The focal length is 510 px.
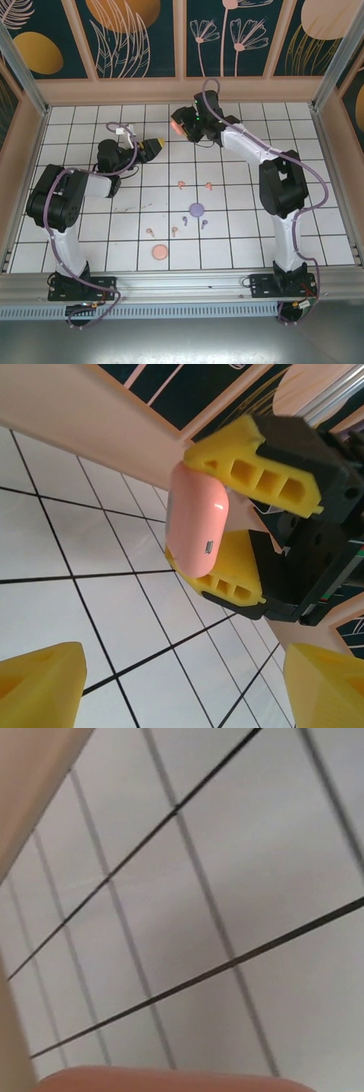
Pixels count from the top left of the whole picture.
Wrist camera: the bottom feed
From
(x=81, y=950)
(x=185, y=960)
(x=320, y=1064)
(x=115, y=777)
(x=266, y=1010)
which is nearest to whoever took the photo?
(x=320, y=1064)

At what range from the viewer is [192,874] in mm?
313

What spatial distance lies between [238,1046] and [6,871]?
0.380 m

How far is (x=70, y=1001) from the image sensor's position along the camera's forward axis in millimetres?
484

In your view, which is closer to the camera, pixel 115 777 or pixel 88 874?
pixel 115 777

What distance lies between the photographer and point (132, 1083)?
83mm

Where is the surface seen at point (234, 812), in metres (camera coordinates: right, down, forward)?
(0.028, -0.052, 0.279)

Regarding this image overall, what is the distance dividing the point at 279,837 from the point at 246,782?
3.6cm

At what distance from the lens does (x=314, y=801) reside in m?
0.238

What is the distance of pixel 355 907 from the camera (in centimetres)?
22.8

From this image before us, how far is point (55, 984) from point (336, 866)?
0.350 meters

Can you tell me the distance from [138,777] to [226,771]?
86mm

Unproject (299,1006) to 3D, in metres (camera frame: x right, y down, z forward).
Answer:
(0.060, 0.050, 0.261)

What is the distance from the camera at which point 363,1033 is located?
0.233 metres

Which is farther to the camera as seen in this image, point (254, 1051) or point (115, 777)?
point (115, 777)

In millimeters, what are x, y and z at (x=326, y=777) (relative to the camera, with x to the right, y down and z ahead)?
(64, -59, 231)

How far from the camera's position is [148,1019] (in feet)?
1.240

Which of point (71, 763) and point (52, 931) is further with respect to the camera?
point (52, 931)

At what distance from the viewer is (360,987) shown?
0.757 ft

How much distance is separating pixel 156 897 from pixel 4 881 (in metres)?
0.302

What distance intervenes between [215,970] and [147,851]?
9.6cm

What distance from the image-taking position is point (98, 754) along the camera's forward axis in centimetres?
37.9

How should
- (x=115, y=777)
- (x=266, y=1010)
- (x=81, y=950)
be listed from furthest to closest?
1. (x=81, y=950)
2. (x=115, y=777)
3. (x=266, y=1010)
